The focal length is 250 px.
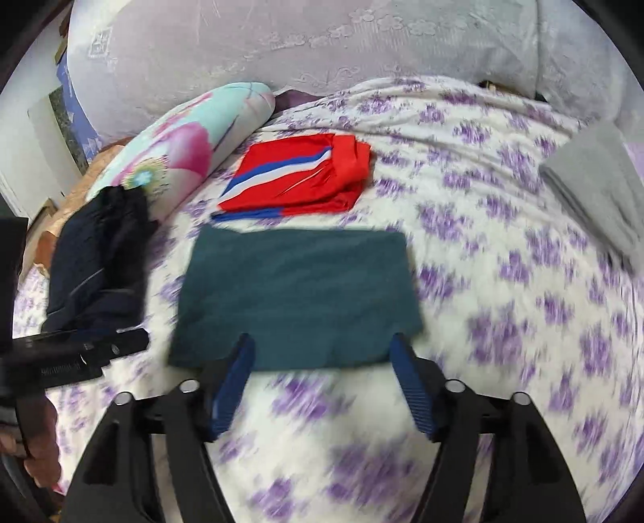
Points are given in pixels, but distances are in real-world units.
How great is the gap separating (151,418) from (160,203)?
38.5 centimetres

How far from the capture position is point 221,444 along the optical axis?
179mm

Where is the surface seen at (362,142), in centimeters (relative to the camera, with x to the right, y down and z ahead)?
(7.1, -23.6, 39.9)

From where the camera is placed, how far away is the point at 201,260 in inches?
11.24

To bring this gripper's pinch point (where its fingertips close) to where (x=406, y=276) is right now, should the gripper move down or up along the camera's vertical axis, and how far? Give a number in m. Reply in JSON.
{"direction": "up", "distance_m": 0.034}

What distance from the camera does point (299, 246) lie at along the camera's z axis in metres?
0.26

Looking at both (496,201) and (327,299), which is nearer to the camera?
(327,299)

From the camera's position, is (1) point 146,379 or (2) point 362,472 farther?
(1) point 146,379

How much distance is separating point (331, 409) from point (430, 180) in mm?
327

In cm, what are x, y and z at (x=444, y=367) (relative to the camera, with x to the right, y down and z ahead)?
(10.9, 8.4, 19.4)

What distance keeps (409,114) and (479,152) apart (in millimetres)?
136

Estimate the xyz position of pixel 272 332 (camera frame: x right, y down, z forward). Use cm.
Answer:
(-4.6, 5.4, 22.1)

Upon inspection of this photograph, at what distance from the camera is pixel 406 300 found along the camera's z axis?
19.8 centimetres

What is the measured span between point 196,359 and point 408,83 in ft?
1.79

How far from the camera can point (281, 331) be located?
22.0 cm

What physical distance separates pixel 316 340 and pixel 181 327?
0.14 m

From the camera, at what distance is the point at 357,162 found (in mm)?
335

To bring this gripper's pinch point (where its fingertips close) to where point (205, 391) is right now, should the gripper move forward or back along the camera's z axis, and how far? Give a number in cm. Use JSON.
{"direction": "back", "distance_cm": 5.3}

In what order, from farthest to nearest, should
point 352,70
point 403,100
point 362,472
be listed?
1. point 352,70
2. point 403,100
3. point 362,472

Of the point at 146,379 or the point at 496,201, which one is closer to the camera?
the point at 146,379

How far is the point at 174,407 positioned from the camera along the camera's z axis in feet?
0.22

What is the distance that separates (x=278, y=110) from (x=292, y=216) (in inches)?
16.73

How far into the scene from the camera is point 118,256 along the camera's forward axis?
0.26 m

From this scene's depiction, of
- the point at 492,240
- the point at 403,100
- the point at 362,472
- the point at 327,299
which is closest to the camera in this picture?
the point at 362,472

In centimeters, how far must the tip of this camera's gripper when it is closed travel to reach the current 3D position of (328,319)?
8.9

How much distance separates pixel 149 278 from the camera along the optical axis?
316 millimetres

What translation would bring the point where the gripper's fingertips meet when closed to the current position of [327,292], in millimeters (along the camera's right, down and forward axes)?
(3, -19, 101)
